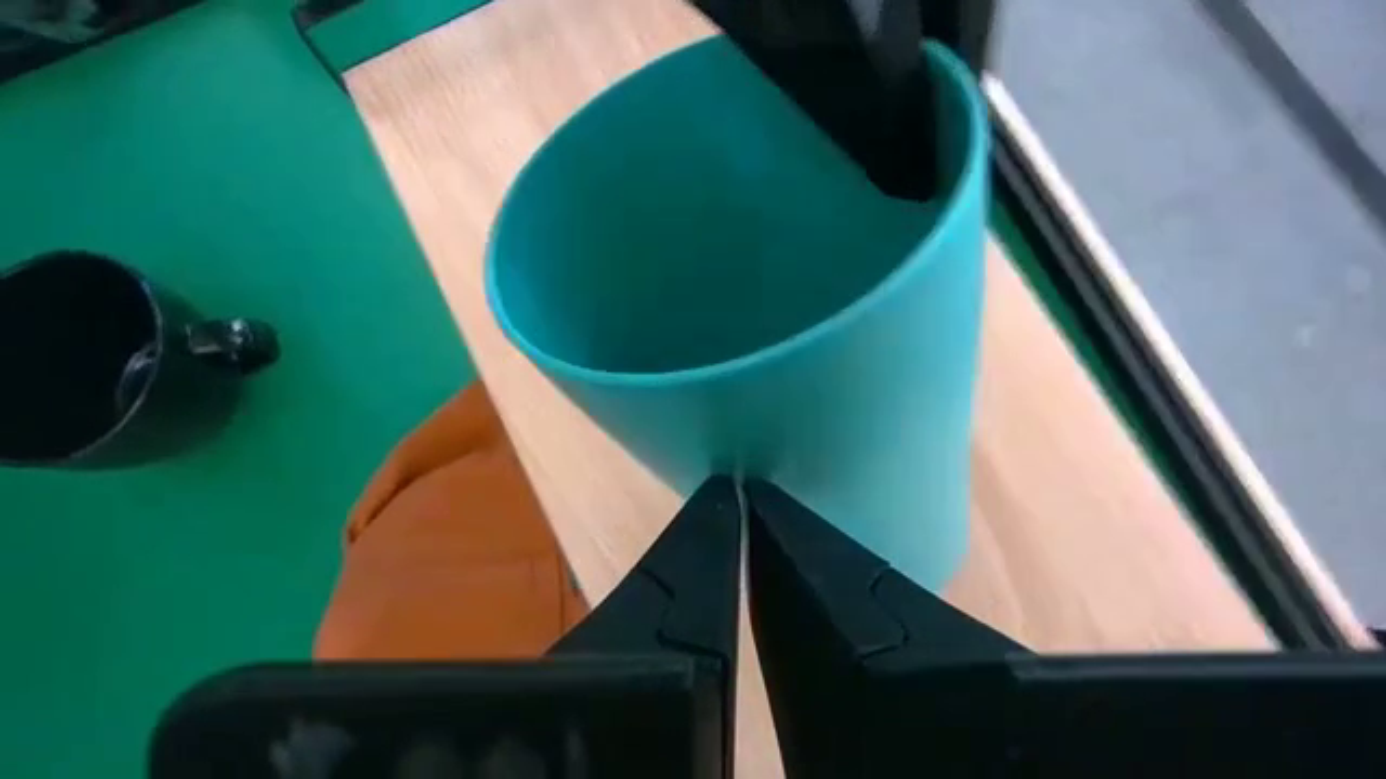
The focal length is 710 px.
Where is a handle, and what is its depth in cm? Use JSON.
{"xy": [228, 342], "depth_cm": 36.7}
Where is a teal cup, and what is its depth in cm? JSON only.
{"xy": [739, 299], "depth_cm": 15.5}
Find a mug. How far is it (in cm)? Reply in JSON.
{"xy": [126, 368], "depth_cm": 40.9}
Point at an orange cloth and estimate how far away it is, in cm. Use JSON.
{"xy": [455, 591], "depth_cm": 36.2}
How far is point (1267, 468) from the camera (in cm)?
112.0
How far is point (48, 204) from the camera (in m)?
0.449
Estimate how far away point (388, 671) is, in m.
0.036
